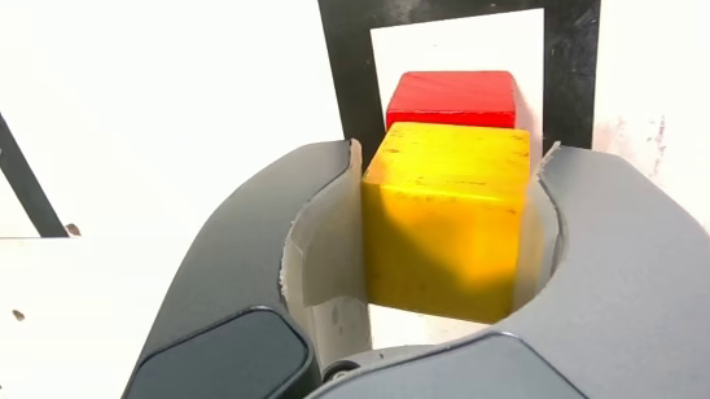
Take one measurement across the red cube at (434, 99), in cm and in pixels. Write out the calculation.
Real size ≈ 4.0 cm
Opposite edges: (390, 99), (516, 99)
Size in the image = 516 - 390 = 126 px
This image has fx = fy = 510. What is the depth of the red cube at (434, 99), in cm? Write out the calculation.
Depth = focal length × real size / size in the image = 510 × 4.0 / 126 = 16.2 cm
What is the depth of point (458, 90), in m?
0.170
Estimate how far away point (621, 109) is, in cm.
18.4
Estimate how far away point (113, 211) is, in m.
0.264
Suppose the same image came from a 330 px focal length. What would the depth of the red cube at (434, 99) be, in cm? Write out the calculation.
Depth = focal length × real size / size in the image = 330 × 4.0 / 126 = 10.5 cm
